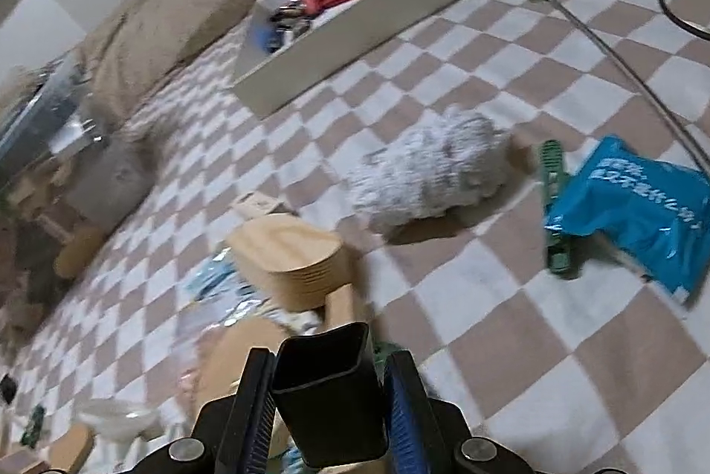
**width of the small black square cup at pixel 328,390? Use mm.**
It measures about 26mm.

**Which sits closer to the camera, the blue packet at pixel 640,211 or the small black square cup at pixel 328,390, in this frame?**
That would be the small black square cup.

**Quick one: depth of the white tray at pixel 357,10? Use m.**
It's about 0.380m away.

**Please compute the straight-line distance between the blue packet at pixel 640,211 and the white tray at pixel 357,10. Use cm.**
It's about 32.9cm.

